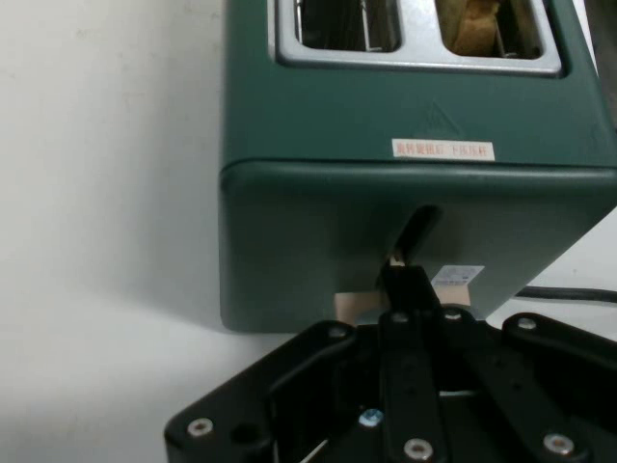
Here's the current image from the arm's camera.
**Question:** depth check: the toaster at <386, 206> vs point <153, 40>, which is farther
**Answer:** point <153, 40>

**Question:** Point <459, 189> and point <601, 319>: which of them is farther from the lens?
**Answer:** point <601, 319>

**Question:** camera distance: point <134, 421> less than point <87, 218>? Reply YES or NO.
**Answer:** YES

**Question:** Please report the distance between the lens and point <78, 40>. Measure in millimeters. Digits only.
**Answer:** 353

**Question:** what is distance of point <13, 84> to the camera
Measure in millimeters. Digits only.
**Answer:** 333

